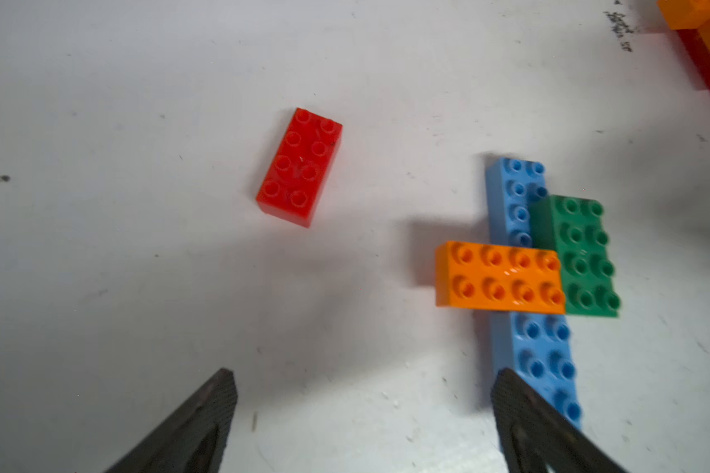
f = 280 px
Operator: Would packing the orange brick seen at (488, 276) away shrink the tally of items left of the gripper in the camera's view?
Robot: No
Operator: Imagine arms parked at each side of the frame. Which arm, left or right, would need to stretch less to reach the blue brick seen at (516, 181)?
Robot: Right
